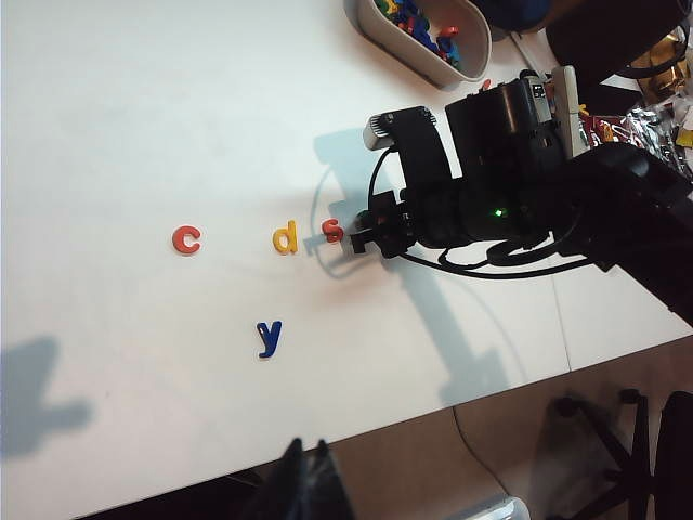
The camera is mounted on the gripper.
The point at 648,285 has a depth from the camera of 29.8 centimeters.
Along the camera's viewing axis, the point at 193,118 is 45.4 centimeters out.
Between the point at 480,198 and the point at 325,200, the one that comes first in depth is the point at 480,198.
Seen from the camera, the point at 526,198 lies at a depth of 33.2 centimeters.
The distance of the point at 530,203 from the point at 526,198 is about 0.5 centimeters.
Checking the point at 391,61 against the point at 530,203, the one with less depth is the point at 530,203.
